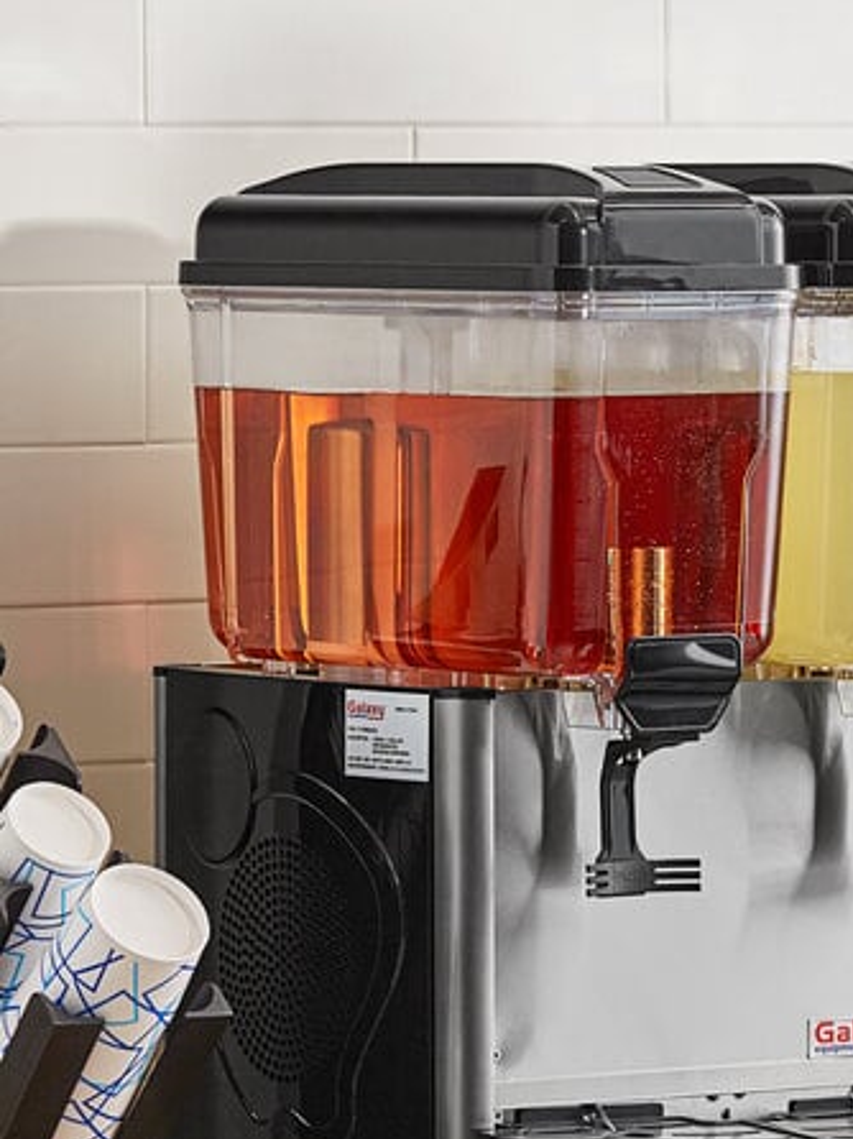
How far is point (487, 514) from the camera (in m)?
4.019
